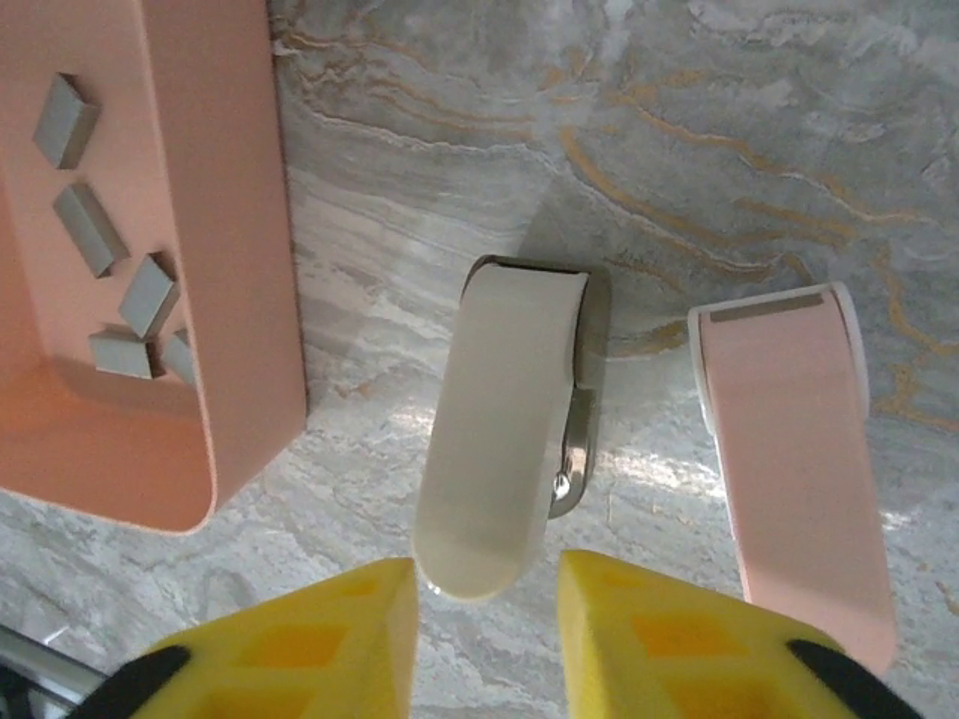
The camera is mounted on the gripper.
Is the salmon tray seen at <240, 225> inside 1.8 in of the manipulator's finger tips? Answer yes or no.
no
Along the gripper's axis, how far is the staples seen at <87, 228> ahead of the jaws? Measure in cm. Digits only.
11.1
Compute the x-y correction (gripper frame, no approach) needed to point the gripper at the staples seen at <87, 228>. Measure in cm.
left: 12.2, up: 3.2
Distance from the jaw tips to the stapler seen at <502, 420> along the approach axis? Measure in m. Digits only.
0.022
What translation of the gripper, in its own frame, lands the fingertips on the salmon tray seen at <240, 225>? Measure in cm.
left: 5.7, up: 4.2, forward: 6.8
